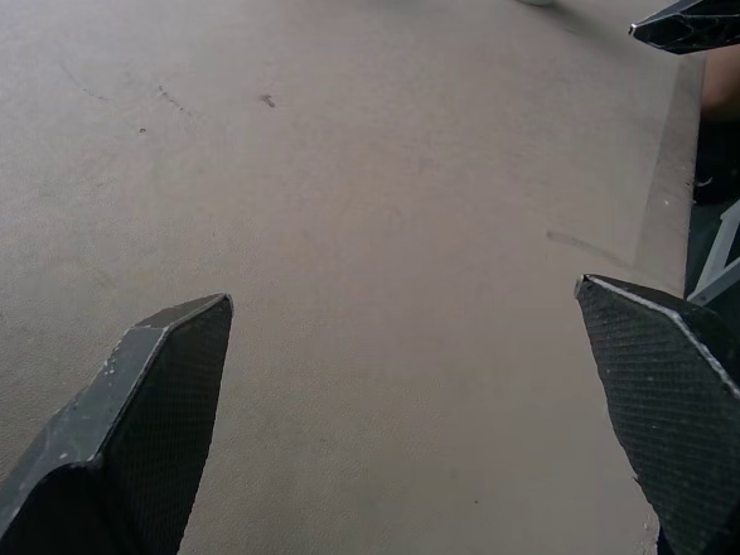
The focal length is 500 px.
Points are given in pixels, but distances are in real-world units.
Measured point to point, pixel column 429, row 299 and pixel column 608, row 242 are 9.8 cm apart.
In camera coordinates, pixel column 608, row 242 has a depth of 20.8 cm.
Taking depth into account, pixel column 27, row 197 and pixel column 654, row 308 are 15.4 cm apart.
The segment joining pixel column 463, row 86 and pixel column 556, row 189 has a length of 8.2 cm.
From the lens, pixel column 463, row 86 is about 26.4 cm away.
